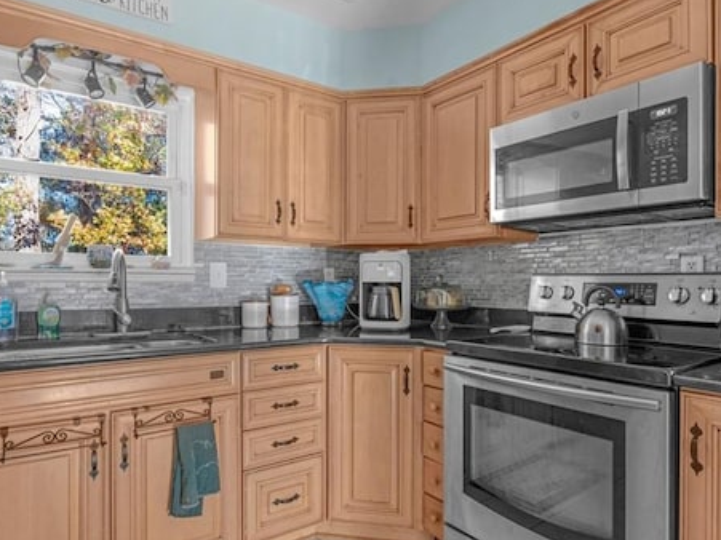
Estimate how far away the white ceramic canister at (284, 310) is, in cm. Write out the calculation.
Opposite edges: (284, 294), (284, 327)
Actual size ≈ 17.8 cm
Size in pixels = 327 − 294 = 33 px
Focal length ≈ 490 px
Distance from the camera = focal length × actual size ÷ size in pixels = 490 × 17.8 ÷ 33 = 264.3 cm
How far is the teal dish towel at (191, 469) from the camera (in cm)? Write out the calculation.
Opposite edges: (195, 421), (195, 516)
Actual size ≈ 36.7 cm
Size in pixels = 516 − 421 = 95 px
Distance from the camera = focal length × actual size ÷ size in pixels = 490 × 36.7 ÷ 95 = 189.3 cm
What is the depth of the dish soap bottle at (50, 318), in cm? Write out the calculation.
Opposite edges: (48, 292), (48, 339)
Actual size ≈ 20.4 cm
Size in pixels = 339 − 292 = 47 px
Distance from the camera = focal length × actual size ÷ size in pixels = 490 × 20.4 ÷ 47 = 212.7 cm
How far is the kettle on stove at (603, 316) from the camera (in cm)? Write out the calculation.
Opposite edges: (601, 286), (601, 347)
Actual size ≈ 21.1 cm
Size in pixels = 347 − 286 = 61 px
Distance from the camera = focal length × actual size ÷ size in pixels = 490 × 21.1 ÷ 61 = 169.5 cm
